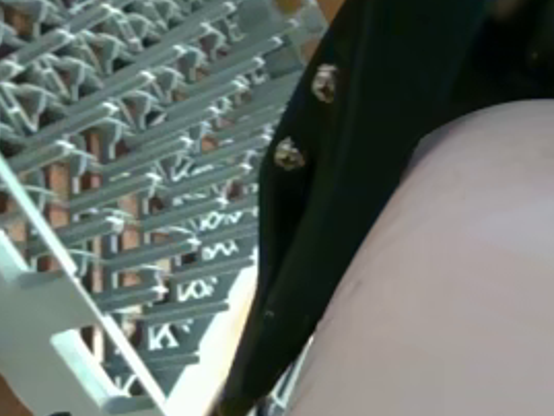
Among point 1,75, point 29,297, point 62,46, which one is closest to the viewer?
point 29,297

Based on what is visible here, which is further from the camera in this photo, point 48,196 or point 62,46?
point 62,46

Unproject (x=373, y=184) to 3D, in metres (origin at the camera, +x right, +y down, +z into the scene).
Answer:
(0.020, -0.005, 0.144)

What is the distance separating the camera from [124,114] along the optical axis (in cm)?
54.2

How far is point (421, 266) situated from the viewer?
0.304 feet

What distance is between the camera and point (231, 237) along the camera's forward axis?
605 mm

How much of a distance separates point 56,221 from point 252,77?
28.7 cm

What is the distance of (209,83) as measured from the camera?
2.026ft

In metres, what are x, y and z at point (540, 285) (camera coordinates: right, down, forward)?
(0.029, 0.009, 0.079)

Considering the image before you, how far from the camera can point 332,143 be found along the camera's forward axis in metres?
0.14

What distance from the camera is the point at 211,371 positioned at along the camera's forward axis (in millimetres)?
568

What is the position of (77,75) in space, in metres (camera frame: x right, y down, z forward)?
(-0.153, -0.102, 0.499)

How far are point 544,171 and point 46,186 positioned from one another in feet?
1.37

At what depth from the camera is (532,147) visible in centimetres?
11.2

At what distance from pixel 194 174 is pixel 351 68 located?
0.45 metres

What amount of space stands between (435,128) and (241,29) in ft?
1.99

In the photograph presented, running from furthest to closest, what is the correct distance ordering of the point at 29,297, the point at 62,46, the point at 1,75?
the point at 62,46 → the point at 1,75 → the point at 29,297

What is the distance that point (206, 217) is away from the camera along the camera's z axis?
23.75 inches

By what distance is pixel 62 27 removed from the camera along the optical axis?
19.72 inches

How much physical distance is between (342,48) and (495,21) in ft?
0.10
